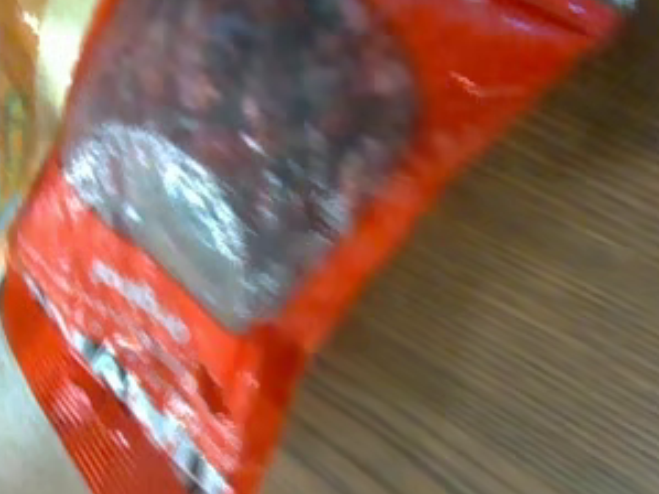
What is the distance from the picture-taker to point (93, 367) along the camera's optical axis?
0.190m

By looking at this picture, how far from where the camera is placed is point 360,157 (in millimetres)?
140

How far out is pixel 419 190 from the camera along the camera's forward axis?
137 millimetres

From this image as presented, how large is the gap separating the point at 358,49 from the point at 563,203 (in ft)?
0.181

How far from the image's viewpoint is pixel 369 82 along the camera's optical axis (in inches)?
5.42

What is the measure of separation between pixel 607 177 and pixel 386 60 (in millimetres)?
53

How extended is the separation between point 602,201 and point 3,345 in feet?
0.655

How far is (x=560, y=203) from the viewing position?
155 millimetres

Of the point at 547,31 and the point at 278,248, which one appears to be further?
the point at 278,248

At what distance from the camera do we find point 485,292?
0.165 metres

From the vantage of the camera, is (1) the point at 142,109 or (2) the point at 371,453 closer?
(1) the point at 142,109

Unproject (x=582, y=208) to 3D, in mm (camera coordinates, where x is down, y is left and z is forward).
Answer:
(-8, -53, 153)

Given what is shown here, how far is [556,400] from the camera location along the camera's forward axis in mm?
161

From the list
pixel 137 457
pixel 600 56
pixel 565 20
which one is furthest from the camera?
pixel 137 457

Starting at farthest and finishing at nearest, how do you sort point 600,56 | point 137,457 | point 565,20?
1. point 137,457
2. point 600,56
3. point 565,20

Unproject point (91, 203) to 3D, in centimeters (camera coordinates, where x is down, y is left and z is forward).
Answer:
(-1.0, 5.8, 17.1)

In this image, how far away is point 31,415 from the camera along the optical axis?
244mm

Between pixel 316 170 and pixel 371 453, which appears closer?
pixel 316 170

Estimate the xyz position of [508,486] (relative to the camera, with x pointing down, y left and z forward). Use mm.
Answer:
(57, -42, 169)

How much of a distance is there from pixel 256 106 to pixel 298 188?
19 millimetres

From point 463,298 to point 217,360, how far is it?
5.9cm

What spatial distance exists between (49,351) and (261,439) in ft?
0.257

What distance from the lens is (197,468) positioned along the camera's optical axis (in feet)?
0.565
